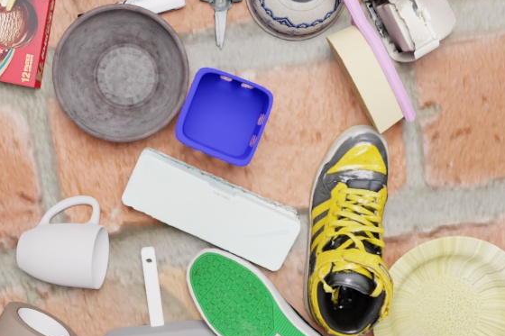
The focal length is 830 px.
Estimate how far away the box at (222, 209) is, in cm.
93.2
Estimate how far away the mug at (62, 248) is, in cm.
93.4
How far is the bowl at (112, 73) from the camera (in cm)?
90.6
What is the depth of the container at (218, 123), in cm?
88.9
